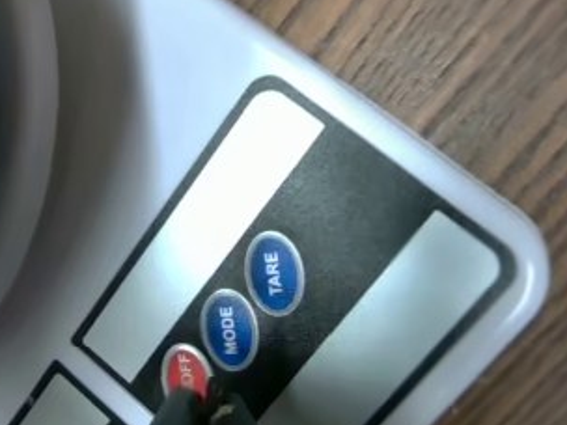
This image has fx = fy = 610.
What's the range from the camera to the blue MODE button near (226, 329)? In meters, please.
~0.12m.
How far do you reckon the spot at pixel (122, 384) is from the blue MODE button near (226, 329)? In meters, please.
~0.03m.
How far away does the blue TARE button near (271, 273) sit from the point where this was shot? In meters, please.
~0.11m.
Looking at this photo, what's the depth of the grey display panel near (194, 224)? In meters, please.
~0.12m.
